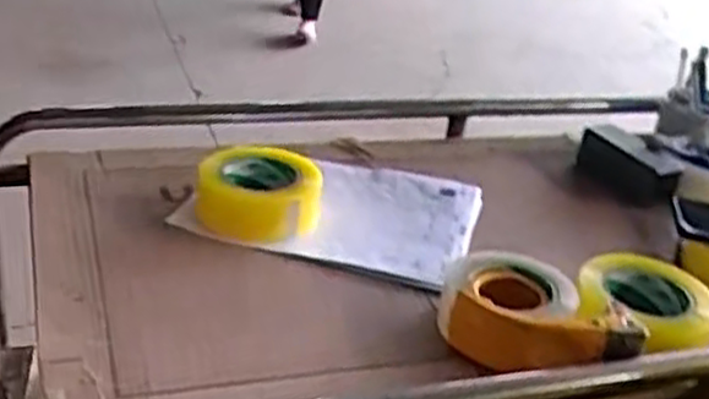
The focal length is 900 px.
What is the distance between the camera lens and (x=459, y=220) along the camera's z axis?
971 millimetres

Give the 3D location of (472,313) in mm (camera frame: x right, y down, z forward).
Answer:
(100, 97, 762)

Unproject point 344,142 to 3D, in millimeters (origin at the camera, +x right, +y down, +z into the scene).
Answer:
(-12, -71, 1129)

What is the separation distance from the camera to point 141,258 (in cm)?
83.4

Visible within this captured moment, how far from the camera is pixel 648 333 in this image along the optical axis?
73.6 centimetres

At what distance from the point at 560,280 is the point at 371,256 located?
0.625ft

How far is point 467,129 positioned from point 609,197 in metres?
0.222

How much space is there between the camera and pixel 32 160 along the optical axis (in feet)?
3.358

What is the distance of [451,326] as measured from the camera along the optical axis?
773 mm

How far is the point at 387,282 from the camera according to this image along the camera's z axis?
0.871 meters

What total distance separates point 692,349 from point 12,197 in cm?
74.5

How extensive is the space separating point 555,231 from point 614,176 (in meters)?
0.104

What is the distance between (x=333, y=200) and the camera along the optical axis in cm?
99.5

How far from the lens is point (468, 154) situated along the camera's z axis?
1.174 m

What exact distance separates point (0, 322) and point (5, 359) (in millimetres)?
46

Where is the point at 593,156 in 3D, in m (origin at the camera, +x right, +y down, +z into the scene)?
(0.301, -0.055, 1.137)

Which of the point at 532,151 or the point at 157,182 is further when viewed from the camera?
the point at 532,151

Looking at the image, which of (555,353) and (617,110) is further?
(617,110)

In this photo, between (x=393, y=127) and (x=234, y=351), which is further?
(x=393, y=127)

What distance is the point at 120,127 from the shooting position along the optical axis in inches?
41.23

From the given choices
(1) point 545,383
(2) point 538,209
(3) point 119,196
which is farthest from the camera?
(2) point 538,209

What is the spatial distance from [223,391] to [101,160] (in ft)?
1.403

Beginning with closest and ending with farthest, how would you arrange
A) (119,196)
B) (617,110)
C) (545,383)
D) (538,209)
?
(545,383) → (119,196) → (538,209) → (617,110)
